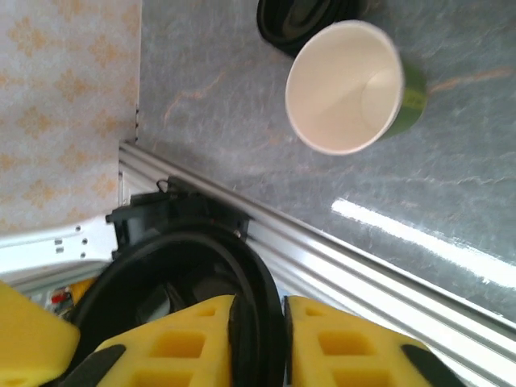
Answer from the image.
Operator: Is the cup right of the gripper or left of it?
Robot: right
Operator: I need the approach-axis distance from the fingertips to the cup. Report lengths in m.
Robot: 0.229 m
